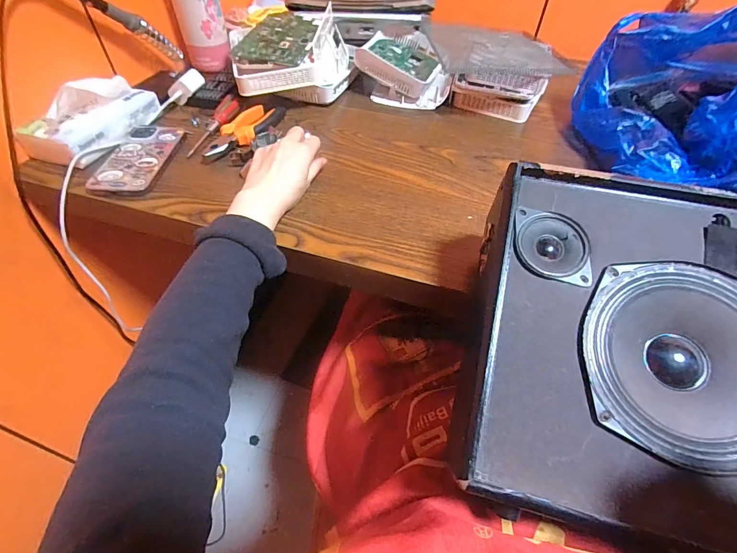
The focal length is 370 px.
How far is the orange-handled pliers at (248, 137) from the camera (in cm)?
50.2
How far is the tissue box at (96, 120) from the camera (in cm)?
45.6
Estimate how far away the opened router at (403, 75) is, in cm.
61.9
